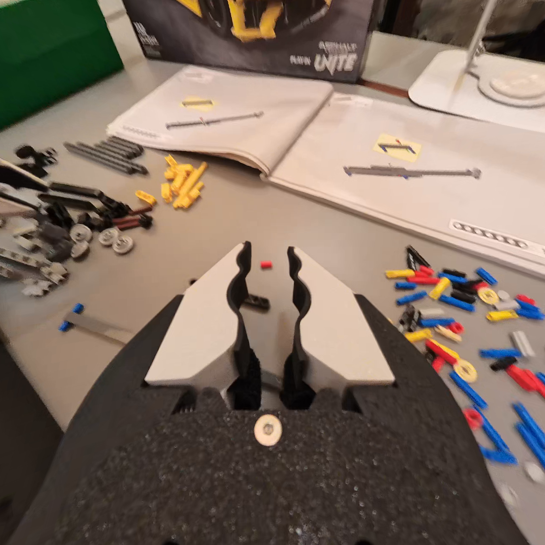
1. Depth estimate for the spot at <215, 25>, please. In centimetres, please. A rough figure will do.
Approx. 34 cm.
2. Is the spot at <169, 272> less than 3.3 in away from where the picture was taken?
No.
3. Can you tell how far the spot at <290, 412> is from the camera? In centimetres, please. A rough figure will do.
Approx. 5 cm.
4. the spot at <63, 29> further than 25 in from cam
No.
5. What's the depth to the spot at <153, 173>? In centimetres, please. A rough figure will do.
Approx. 28 cm.
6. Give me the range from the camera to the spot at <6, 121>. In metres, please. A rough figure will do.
Approx. 0.34 m.
